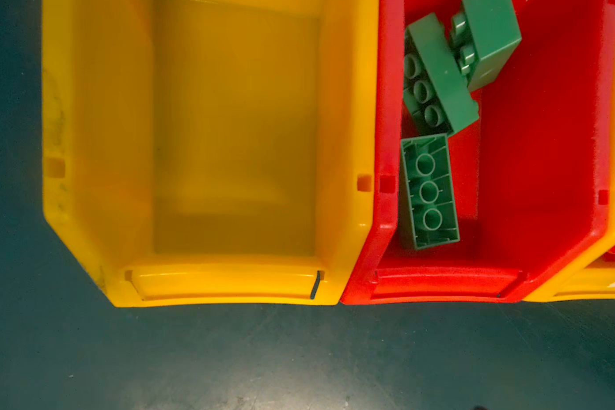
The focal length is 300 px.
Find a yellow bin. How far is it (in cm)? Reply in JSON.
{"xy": [209, 66], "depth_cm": 18.4}
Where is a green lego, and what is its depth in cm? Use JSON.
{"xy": [427, 206], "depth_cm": 18.9}
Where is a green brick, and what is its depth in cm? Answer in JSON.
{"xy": [442, 107], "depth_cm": 17.5}
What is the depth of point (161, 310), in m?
0.19
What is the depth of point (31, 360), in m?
0.18
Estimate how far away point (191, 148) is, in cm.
18.4
